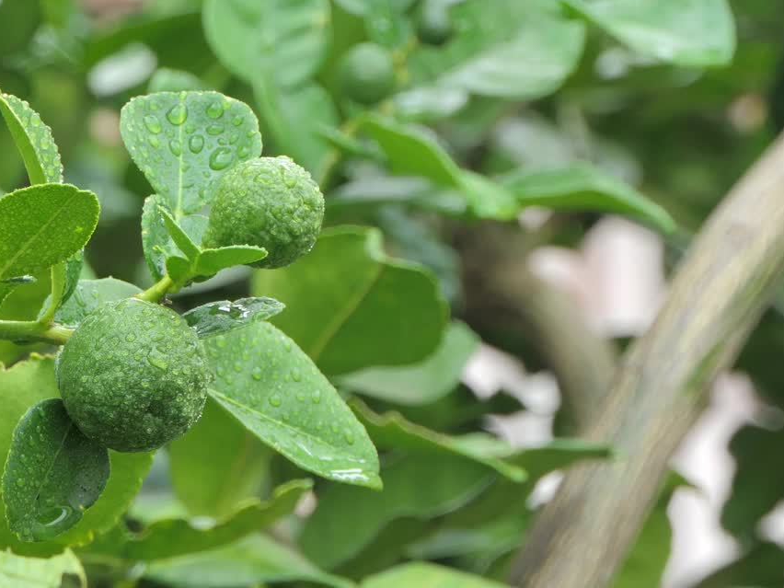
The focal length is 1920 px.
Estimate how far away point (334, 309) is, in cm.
71.1
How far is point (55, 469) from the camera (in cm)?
47.7
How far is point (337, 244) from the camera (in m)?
0.71
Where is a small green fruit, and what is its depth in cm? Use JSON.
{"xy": [132, 376], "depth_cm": 45.2}
